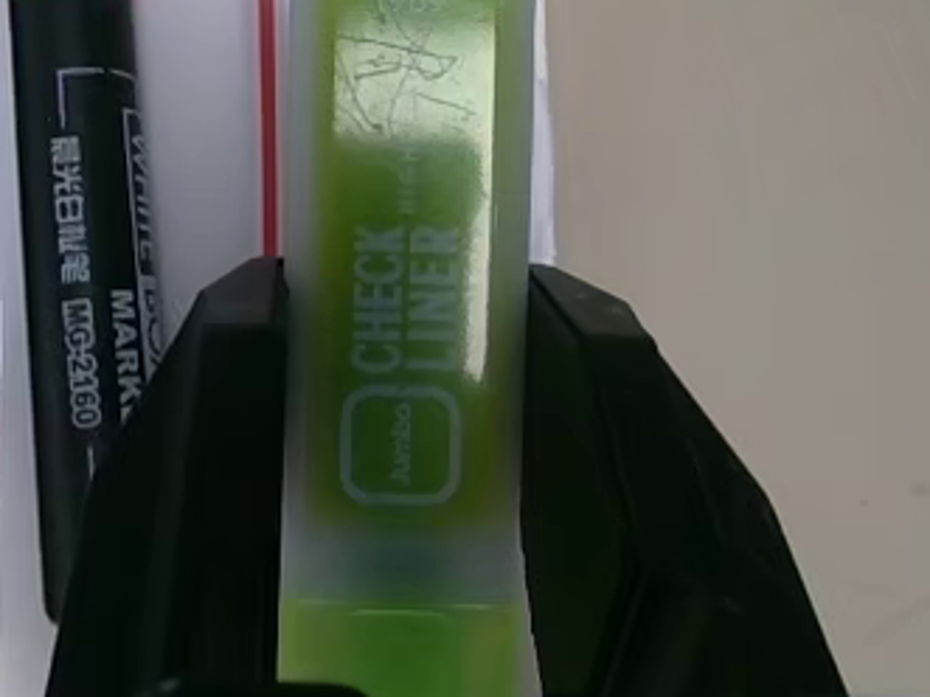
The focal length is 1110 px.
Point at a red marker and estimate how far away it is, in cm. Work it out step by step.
Position in the image: (80, 136)
Endpoints: (23, 203), (147, 196)
Size in the image = √((147 - 23)² + (203 - 196)²) = 124 px
Real size ≈ 1.7 cm
Depth = focal length · real size / size in the image = 1110 · 1.7 / 124 = 15.2 cm
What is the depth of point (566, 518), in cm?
9.2
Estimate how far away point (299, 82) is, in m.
0.11
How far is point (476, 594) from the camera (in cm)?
10.5
